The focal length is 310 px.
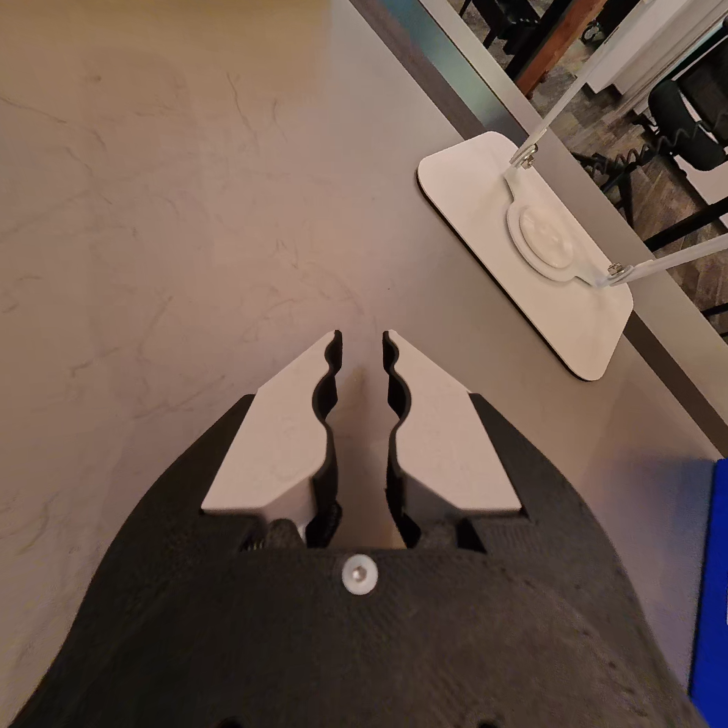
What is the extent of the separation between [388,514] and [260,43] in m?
0.318

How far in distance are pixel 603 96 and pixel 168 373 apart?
177.78 inches

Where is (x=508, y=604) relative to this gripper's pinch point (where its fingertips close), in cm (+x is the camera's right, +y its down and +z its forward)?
(2.1, 5.1, -10.6)

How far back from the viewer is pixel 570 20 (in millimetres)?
1677

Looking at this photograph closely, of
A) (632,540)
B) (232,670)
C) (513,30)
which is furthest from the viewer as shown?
(513,30)

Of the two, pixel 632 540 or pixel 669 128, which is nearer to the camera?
pixel 632 540

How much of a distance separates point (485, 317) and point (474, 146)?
0.180m

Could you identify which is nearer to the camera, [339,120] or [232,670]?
[232,670]

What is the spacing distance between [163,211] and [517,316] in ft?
0.773

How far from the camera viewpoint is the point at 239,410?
0.087m

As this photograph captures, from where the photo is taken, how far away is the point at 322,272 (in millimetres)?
176

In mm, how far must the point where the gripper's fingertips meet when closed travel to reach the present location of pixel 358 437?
52

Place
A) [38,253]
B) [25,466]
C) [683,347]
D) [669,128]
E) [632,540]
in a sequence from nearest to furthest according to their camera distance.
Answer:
[25,466]
[38,253]
[632,540]
[683,347]
[669,128]

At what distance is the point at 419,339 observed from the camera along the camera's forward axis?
7.45 inches

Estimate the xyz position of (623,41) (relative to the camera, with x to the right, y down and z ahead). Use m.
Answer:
(2.071, -2.571, 2.438)

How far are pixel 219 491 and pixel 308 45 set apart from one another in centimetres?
32.4

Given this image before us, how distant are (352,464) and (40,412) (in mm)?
120

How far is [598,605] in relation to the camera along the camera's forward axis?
0.050 m

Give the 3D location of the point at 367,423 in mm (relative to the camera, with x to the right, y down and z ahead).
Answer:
(2, 31, 158)

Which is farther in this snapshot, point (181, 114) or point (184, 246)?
point (181, 114)

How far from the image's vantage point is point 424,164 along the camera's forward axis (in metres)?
0.242

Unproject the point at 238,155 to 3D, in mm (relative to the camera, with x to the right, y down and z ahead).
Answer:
(-73, -122, 178)

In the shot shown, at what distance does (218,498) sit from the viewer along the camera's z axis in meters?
0.065

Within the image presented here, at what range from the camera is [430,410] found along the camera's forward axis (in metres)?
0.088

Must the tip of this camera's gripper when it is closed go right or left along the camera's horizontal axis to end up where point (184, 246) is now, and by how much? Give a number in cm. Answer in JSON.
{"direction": "left", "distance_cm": 8.8}

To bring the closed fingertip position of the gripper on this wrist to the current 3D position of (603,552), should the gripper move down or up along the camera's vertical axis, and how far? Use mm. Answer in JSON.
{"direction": "down", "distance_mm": 50}

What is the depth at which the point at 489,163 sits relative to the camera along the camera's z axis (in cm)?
28.3
